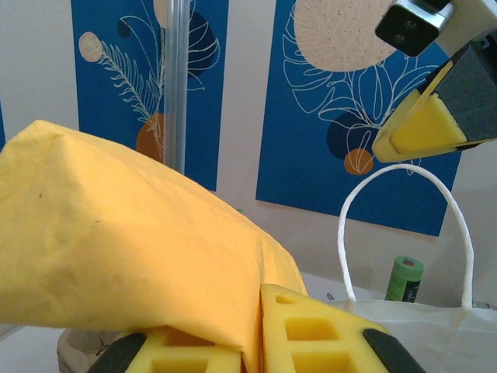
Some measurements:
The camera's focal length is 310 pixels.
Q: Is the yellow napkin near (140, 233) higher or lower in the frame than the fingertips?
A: higher
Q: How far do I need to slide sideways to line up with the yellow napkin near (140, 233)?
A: left by 2.6 centimetres
